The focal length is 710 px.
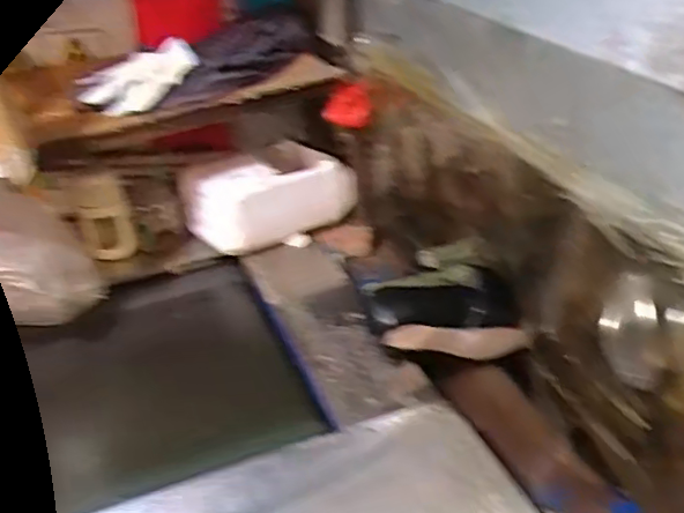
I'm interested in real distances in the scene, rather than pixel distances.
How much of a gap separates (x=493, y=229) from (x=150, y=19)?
721 mm

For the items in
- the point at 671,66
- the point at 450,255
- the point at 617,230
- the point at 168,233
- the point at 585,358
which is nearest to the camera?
the point at 671,66

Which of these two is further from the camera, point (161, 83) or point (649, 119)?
point (161, 83)

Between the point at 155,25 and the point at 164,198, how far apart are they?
0.329 metres

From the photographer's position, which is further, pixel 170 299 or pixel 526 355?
pixel 170 299

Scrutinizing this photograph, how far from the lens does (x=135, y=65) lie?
3.294 ft

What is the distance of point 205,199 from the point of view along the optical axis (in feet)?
3.851

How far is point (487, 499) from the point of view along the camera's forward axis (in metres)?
0.720

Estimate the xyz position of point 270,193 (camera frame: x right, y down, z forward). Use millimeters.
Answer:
(-118, -104, 1170)

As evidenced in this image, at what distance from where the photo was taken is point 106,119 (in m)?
1.002

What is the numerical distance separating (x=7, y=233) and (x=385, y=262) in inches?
24.46

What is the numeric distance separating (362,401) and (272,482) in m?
0.162

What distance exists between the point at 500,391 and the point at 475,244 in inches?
9.80

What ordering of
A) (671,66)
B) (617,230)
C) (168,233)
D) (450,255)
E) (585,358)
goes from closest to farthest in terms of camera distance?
(671,66), (617,230), (585,358), (450,255), (168,233)

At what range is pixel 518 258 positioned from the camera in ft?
3.377

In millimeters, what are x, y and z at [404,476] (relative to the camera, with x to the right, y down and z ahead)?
(67, 234, 750)

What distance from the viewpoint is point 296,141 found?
4.312 ft

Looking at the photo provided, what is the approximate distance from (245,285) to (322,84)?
33.6cm

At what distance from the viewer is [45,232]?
96.3 centimetres

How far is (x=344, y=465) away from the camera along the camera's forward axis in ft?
2.508

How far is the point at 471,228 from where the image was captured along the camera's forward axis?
1.206 metres

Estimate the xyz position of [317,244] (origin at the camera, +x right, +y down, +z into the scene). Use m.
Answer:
(-0.044, -0.021, 1.241)

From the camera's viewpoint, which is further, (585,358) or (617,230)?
(585,358)
